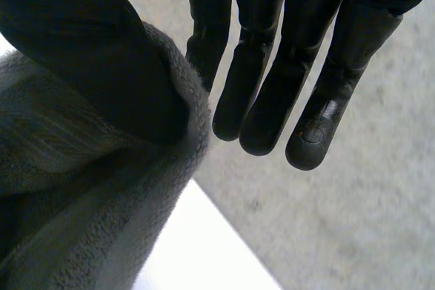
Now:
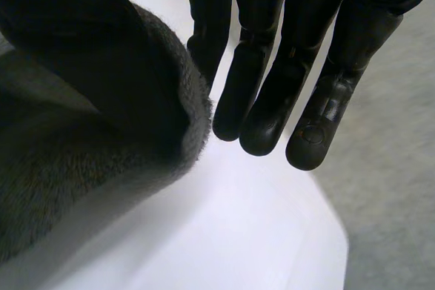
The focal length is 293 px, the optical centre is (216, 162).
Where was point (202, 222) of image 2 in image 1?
out of view
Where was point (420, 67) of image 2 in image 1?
[394, 215]
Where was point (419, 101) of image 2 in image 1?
[403, 246]
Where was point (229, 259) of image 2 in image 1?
out of view
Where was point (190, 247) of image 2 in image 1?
out of view
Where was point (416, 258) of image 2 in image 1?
out of view
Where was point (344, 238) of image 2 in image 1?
out of view
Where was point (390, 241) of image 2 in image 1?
out of view
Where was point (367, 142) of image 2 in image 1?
out of view
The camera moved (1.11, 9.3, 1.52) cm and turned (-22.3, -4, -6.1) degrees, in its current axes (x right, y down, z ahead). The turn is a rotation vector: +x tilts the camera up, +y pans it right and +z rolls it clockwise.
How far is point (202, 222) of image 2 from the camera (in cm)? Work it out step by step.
Match in image 1: out of view, so can't triangulate
Depth by eye ≈ 30.9 cm
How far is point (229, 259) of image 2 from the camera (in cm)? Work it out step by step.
Match in image 1: out of view, so can't triangulate
Depth by eye ≈ 31.6 cm
